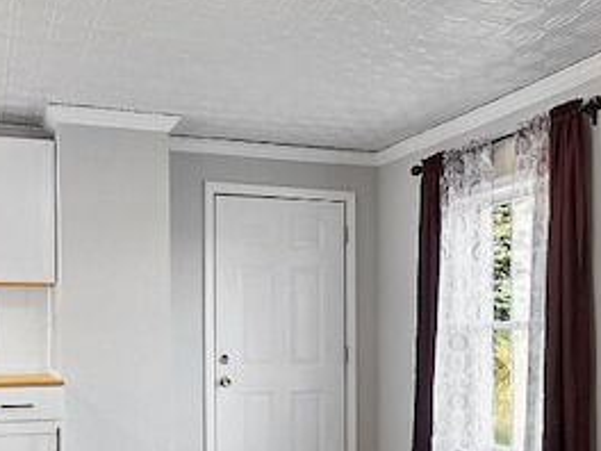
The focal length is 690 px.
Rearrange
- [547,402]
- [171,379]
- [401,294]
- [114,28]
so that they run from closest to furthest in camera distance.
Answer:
1. [114,28]
2. [547,402]
3. [171,379]
4. [401,294]

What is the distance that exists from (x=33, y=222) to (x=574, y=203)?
2.59m

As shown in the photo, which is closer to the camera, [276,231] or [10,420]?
[10,420]

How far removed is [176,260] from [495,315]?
5.98 feet

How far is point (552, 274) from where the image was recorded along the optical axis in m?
3.28

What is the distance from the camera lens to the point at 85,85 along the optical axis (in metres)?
3.24

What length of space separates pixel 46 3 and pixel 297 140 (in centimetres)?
218

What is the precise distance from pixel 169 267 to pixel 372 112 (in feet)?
4.53

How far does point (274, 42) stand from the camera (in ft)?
9.62

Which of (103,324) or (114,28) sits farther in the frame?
(103,324)

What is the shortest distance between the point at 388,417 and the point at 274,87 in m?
2.29

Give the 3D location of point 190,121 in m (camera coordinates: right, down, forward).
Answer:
(-0.64, -0.57, 3.93)

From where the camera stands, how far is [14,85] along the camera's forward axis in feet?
10.5

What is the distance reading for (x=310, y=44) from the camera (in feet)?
9.80

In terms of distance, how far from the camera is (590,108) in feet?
10.7

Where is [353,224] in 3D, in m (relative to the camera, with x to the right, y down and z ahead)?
(0.32, 0.01, 4.72)

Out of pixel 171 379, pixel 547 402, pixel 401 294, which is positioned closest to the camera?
pixel 547 402

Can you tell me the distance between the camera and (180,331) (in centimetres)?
413

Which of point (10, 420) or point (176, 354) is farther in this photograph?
point (176, 354)

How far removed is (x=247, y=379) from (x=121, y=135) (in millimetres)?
1684

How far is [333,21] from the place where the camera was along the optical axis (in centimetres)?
279

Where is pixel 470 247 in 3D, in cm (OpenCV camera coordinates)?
(87, 14, 386)

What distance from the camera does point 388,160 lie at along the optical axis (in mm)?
4751
